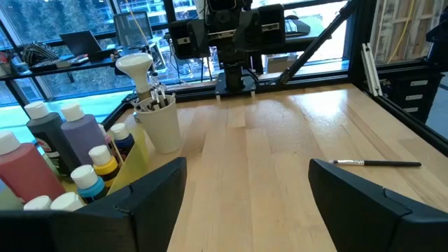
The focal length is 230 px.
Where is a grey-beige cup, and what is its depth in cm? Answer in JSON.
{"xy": [159, 121], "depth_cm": 44.3}
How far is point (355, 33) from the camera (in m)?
0.613
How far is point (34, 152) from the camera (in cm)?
31.2
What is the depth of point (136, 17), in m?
2.924
